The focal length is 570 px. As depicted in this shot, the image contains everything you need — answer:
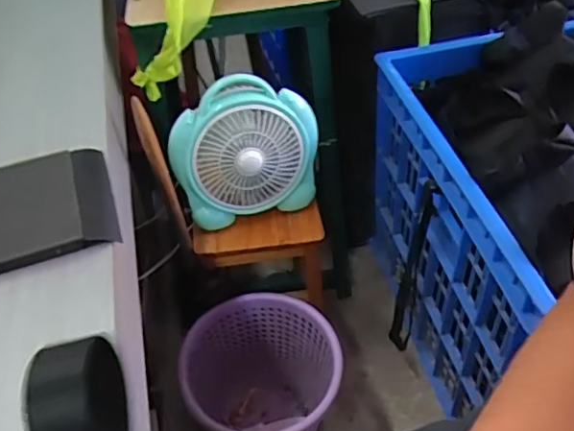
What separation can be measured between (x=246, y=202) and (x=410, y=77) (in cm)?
38.8

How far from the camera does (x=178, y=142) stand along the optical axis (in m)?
0.895

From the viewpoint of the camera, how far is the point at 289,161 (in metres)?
0.948

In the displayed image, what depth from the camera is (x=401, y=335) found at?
3.875 feet

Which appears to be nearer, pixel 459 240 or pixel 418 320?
pixel 459 240

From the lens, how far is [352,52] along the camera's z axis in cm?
101.4

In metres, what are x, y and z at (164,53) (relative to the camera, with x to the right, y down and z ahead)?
(-0.190, -0.251, 0.889)

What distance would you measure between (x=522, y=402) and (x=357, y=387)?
0.931 metres

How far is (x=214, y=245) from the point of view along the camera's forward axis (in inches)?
38.09

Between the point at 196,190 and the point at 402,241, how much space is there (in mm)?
450

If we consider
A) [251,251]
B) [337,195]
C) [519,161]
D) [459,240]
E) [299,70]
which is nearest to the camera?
[519,161]

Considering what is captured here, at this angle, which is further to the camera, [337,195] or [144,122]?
[337,195]

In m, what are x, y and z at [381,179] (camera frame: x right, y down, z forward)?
(0.198, -0.074, 1.213)

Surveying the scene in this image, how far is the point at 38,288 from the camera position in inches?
20.67

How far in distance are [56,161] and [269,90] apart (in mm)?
360

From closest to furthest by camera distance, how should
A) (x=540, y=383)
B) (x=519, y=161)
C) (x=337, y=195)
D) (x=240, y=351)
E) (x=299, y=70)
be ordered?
(x=540, y=383), (x=519, y=161), (x=240, y=351), (x=337, y=195), (x=299, y=70)

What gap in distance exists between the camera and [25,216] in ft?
2.160

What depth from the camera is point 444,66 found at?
1.055 metres

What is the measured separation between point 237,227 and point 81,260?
458 mm

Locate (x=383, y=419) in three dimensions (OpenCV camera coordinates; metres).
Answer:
(0.198, 0.420, 1.175)

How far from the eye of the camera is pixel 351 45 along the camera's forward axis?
3.321 feet

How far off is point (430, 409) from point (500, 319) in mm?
425

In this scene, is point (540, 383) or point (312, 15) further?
point (312, 15)
